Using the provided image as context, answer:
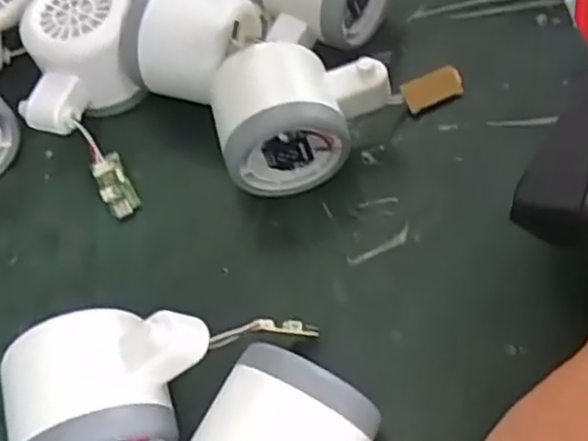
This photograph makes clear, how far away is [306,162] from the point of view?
34.3 centimetres

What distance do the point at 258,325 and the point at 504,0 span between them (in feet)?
0.77

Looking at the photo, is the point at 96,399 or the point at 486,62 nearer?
the point at 96,399

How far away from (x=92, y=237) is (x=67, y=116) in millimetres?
62

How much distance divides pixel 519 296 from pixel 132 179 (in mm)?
202

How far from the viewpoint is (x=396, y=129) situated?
1.207 ft

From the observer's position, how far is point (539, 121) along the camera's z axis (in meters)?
0.35

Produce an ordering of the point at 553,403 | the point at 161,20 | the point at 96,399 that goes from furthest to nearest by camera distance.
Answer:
the point at 161,20 > the point at 96,399 > the point at 553,403

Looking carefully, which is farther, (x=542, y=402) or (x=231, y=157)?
(x=231, y=157)

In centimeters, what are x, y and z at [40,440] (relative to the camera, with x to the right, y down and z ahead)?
(-8.7, 7.6, 25.9)

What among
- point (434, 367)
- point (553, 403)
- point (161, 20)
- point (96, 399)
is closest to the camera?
point (553, 403)

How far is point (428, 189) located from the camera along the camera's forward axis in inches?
13.61

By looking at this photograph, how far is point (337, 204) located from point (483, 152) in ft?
0.25

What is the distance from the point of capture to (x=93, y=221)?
365mm

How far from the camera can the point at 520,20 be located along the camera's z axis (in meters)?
0.39

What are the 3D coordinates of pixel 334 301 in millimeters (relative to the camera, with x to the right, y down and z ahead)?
(19, 37, 327)

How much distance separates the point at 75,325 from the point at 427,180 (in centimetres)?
17.4

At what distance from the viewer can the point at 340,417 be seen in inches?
9.94

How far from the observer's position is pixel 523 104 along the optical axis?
35.8 cm

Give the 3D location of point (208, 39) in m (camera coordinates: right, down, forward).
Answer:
(-0.042, -0.089, 0.349)

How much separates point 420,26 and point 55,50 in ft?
0.64

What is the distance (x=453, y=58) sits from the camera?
37.9cm

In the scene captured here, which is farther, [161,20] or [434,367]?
[161,20]
